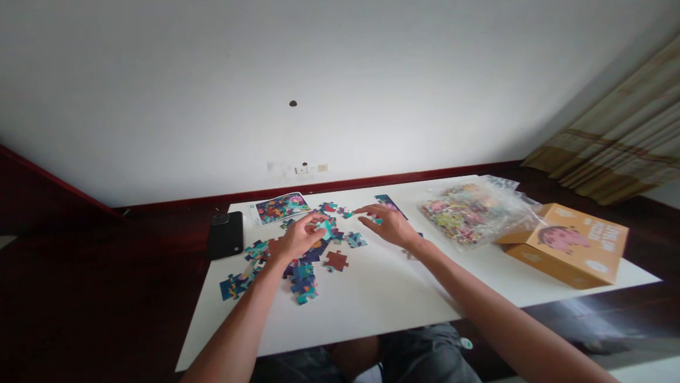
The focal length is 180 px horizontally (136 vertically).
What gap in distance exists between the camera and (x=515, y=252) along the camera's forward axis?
448mm

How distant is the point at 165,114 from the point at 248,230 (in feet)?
4.18

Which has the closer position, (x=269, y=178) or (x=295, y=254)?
(x=295, y=254)

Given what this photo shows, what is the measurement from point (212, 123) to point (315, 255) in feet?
4.25

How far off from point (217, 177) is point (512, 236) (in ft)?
5.55

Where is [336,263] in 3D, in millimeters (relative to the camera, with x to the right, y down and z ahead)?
(-11, 216, 424)

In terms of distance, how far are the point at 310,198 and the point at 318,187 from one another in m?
1.06

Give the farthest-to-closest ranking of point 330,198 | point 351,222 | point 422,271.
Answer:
point 330,198 → point 351,222 → point 422,271

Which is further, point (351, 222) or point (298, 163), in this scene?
point (298, 163)

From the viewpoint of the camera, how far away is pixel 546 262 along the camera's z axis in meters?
0.42

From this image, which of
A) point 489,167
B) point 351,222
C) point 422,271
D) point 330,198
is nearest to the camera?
point 422,271

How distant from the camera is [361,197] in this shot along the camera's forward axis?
0.61 meters

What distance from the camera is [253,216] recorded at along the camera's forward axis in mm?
541

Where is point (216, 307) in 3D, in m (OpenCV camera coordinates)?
(-0.241, 0.298, 0.336)

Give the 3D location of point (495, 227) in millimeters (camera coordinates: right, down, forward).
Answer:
(361, 110, 478)

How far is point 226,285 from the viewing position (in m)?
0.37

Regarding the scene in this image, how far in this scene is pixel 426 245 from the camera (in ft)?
1.25

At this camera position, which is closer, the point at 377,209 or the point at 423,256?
the point at 423,256

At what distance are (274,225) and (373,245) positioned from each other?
0.28 metres

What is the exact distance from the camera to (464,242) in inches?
18.71

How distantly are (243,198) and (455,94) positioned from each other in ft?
6.59

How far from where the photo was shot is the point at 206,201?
178.7cm

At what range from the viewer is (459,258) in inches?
18.34
